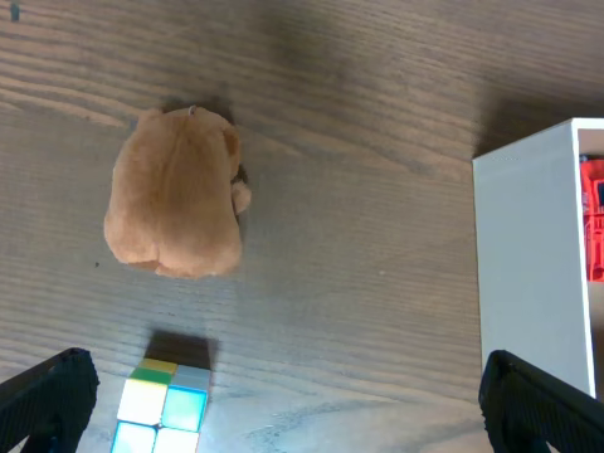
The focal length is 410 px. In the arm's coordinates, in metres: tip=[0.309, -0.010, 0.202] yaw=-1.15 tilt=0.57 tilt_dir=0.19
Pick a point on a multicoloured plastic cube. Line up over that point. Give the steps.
Multicoloured plastic cube: pixel (166, 390)
Going straight down, the gripper lands at: (239, 299)
Error right in the image: about -0.047 m
Error up in the image: about -0.053 m
Image right, in the arm's axes = (cos(yaw), sin(yaw)) = (cos(-1.15), sin(-1.15)) = (0.408, -0.913)
Image up, in the arm's axes = (-sin(yaw), cos(yaw)) = (0.913, 0.408)
Move = error right * image right + error up * image up = -0.047 * (0.408, -0.913) + (-0.053) * (0.913, 0.408) = (-0.068, 0.021) m
Target = tip + move = (0.309, -0.010) + (-0.068, 0.021) = (0.241, 0.011) m
Distance to move = sqrt((-0.068)^2 + 0.021^2) = 0.071 m
Already lined up (within 0.02 m)? 0.071 >= 0.02, so no
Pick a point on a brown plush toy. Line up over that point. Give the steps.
Brown plush toy: pixel (171, 232)
Going straight down, the gripper lands at: (239, 299)
Error right in the image: about -0.043 m
Error up in the image: about 0.044 m
Image right, in the arm's axes = (cos(yaw), sin(yaw)) = (cos(-1.15), sin(-1.15)) = (0.408, -0.913)
Image up, in the arm's axes = (-sin(yaw), cos(yaw)) = (0.913, 0.408)
Move = error right * image right + error up * image up = -0.043 * (0.408, -0.913) + 0.044 * (0.913, 0.408) = (0.023, 0.057) m
Target = tip + move = (0.309, -0.010) + (0.023, 0.057) = (0.332, 0.047) m
Distance to move = sqrt(0.023^2 + 0.057^2) = 0.061 m
Already lined up (within 0.02 m)? 0.061 >= 0.02, so no
